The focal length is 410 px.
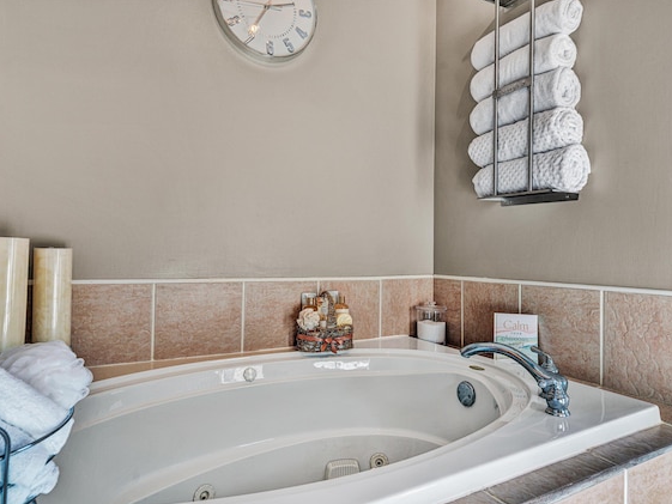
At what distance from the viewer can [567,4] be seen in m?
1.14

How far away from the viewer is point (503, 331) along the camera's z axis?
132 centimetres

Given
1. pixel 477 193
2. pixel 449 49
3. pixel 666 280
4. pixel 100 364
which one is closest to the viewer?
pixel 666 280

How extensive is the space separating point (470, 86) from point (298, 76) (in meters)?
0.63

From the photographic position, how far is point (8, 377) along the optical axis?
1.85ft

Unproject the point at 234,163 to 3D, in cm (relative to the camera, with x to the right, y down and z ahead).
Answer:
(-34, -29, 137)

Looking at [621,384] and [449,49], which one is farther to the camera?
[449,49]

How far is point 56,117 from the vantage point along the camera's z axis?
45.7 inches

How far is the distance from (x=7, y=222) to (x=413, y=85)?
1.48 meters

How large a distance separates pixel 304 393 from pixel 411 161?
1024 mm

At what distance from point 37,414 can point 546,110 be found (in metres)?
1.34

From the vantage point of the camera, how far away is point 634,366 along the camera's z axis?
1.04 metres

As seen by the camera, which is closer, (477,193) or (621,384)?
(621,384)

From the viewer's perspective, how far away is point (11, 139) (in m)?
1.12

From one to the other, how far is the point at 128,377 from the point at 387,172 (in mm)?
1149

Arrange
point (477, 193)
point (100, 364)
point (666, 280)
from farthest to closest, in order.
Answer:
point (477, 193)
point (100, 364)
point (666, 280)

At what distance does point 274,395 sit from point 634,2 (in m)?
1.49

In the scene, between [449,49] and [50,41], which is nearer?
[50,41]

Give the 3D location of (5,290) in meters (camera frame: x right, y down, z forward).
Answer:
(-0.75, 0.09, 0.95)

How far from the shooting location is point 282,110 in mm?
1445

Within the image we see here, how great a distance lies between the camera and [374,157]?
5.36 ft

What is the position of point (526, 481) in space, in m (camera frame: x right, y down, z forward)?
(0.29, 0.36, 0.62)

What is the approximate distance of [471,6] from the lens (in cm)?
158
